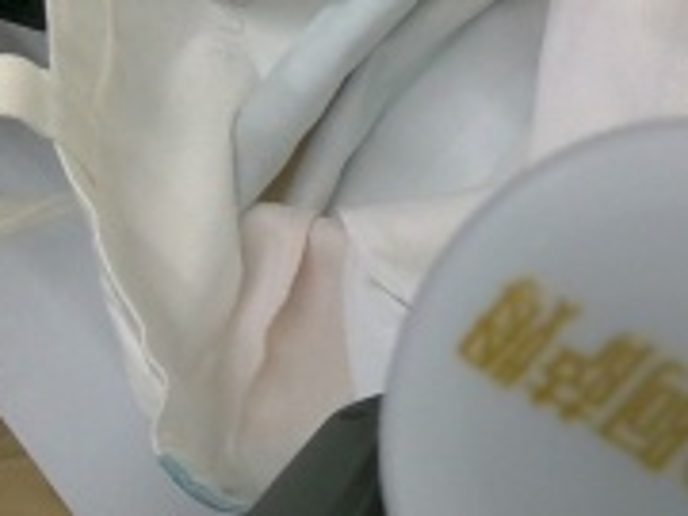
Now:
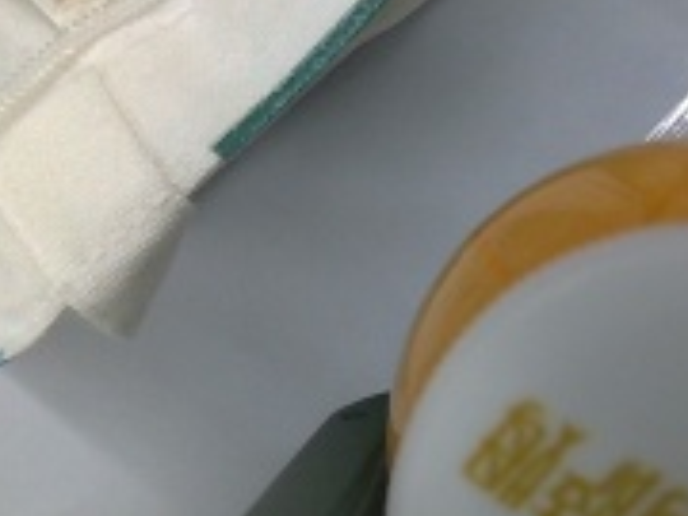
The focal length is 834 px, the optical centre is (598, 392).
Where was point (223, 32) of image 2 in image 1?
hidden
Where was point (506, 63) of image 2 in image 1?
hidden
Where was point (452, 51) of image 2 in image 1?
hidden
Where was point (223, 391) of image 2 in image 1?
out of view
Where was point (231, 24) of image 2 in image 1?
hidden
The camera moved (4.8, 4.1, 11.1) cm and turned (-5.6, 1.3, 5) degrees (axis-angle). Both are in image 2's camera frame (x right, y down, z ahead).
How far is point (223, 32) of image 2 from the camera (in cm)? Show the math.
Same point in image 1: hidden, so can't triangulate
Depth ~ 12.5 cm
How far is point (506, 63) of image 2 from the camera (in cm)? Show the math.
Same point in image 1: hidden, so can't triangulate
Depth ~ 23.7 cm
